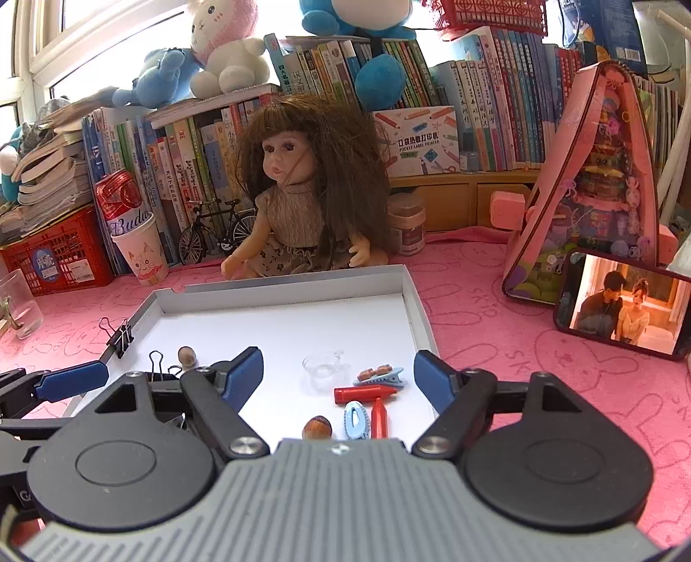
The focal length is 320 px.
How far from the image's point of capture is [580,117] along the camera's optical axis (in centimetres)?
18.9

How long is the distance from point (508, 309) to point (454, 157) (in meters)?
0.238

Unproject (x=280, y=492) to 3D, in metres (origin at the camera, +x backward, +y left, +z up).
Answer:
(-0.041, 0.010, -0.034)

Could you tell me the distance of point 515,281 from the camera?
0.969ft

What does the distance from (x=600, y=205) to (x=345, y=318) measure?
11.02 inches

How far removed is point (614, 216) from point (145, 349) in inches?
19.79

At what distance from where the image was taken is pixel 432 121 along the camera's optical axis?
15.66 inches

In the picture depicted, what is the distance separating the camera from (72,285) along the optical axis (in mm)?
482

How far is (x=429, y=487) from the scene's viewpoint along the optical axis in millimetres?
42

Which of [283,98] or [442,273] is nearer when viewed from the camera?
[283,98]

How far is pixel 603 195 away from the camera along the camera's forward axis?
221 mm

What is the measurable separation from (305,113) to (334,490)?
33.5 cm

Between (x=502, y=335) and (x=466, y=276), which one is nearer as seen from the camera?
(x=502, y=335)

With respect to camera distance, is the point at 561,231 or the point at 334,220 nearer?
the point at 561,231

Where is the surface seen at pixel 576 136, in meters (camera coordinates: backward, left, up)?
(-0.199, -0.197, 0.116)

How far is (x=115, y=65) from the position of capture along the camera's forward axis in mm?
494

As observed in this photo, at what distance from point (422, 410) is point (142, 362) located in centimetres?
27.6

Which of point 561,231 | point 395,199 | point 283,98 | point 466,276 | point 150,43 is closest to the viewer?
point 561,231

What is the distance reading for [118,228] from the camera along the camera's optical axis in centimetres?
38.4

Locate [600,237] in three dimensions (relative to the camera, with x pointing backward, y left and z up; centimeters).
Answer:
(-23.9, -25.5, 3.8)

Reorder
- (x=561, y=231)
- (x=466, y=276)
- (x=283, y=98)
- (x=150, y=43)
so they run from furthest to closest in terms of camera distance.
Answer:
(x=150, y=43)
(x=466, y=276)
(x=283, y=98)
(x=561, y=231)

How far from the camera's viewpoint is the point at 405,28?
419 millimetres

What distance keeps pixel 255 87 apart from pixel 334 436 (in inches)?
17.22
